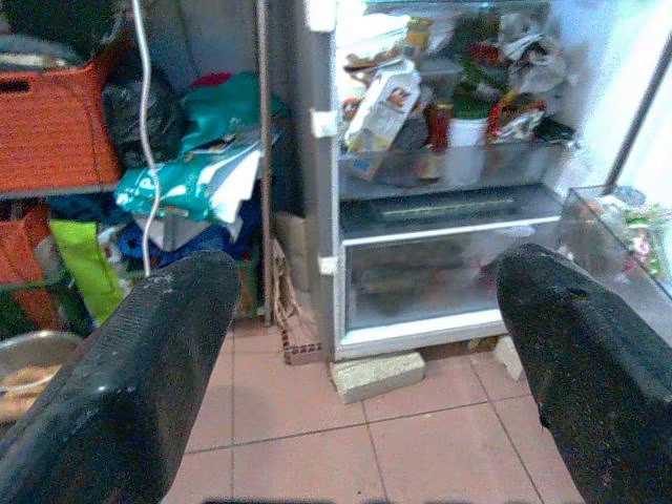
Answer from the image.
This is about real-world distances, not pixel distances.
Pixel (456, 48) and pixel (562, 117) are 10 inches apart.
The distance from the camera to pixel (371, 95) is 30 inches.
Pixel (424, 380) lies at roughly 38 inches from the camera.
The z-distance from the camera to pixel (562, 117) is 33 inches.
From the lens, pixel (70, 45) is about 33 inches away.
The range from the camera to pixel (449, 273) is 35 inches.
